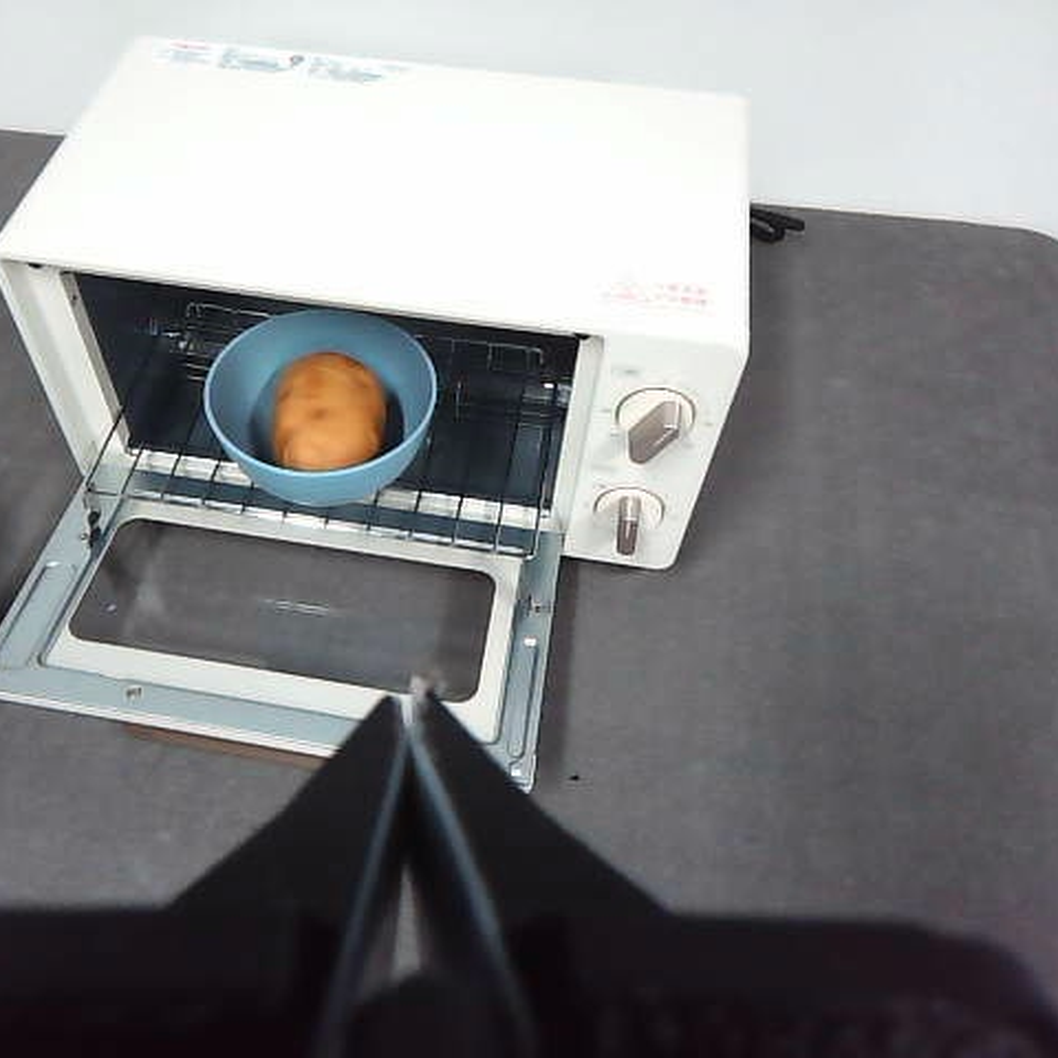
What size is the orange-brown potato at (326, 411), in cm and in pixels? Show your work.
Physical size ≈ 5.5 cm
Edges: (276, 411), (384, 411)
Size in pixels = 384 - 276 = 108 px
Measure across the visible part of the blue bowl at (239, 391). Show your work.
Physical size ≈ 11.6 cm
Edges: (206, 407), (433, 407)
Size in pixels = 433 - 206 = 227 px
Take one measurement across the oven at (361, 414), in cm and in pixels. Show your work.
Physical size ≈ 35.3 cm
Edges: (43, 381), (713, 451)
Size in pixels = √((713 - 43)² + (451 - 381)²) = 674 px
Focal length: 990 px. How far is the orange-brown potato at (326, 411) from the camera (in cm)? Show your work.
Distance = focal length · physical size / size in pixels = 990 · 5.5 / 108 = 50.4 cm
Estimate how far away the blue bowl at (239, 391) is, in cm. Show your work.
Distance = focal length · physical size / size in pixels = 990 · 11.6 / 227 = 50.6 cm
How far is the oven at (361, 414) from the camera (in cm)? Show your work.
Distance = focal length · physical size / size in pixels = 990 · 35.3 / 674 = 51.9 cm
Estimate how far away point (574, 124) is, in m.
0.535
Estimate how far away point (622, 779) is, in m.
0.534
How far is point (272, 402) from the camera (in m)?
0.534
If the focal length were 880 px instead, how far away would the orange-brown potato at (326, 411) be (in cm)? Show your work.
Distance = focal length · physical size / size in pixels = 880 · 5.5 / 108 = 44.8 cm
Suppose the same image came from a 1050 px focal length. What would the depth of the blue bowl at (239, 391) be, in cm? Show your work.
Distance = focal length · physical size / size in pixels = 1050 · 11.6 / 227 = 53.7 cm
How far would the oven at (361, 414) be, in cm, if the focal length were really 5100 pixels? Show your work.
Distance = focal length · physical size / size in pixels = 5100 · 35.3 / 674 = 267.1 cm
